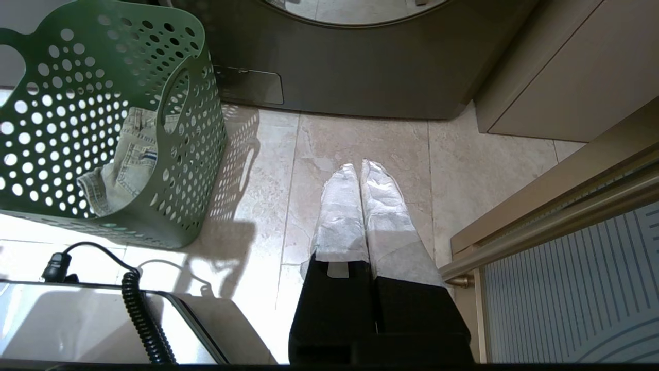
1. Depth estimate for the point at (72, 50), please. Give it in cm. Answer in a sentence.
Seen from the camera, the point at (72, 50) lies at a depth of 58.1 cm.
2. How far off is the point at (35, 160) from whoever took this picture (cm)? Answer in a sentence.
Measured from the camera, the point at (35, 160) is 53.8 cm away.
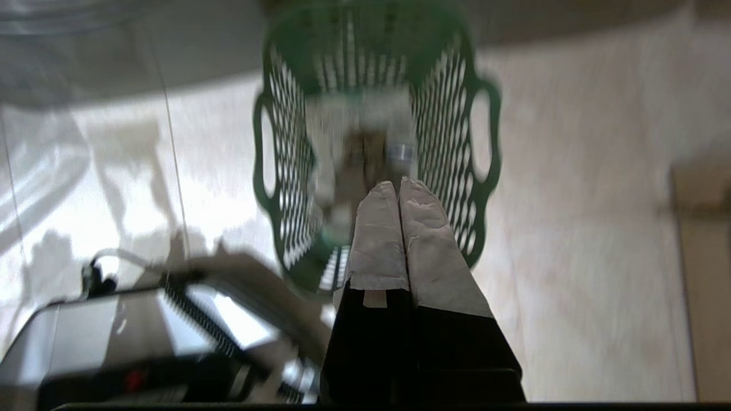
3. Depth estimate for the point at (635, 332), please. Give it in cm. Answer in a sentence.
Seen from the camera, the point at (635, 332) lies at a depth of 77.2 cm.
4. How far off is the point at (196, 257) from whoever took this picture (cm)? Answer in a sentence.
Measured from the camera, the point at (196, 257) is 74.6 cm away.
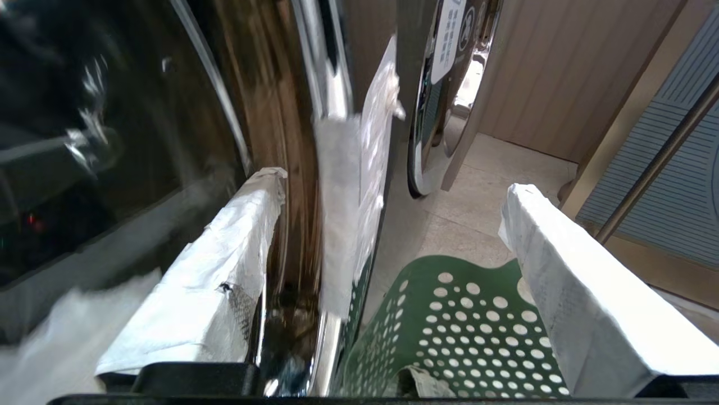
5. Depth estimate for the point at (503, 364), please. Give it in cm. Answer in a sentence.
Seen from the camera, the point at (503, 364) lies at a depth of 49.6 cm.
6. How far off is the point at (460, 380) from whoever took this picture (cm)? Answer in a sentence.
Measured from the camera, the point at (460, 380) is 53.3 cm away.
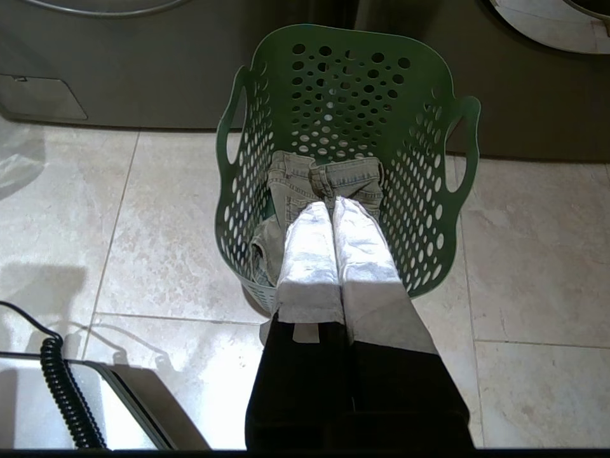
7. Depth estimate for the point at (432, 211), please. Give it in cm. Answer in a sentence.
Seen from the camera, the point at (432, 211) lies at a depth of 52.0 cm.
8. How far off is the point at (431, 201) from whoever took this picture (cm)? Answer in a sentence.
Measured from the camera, the point at (431, 201) is 52.5 cm away.
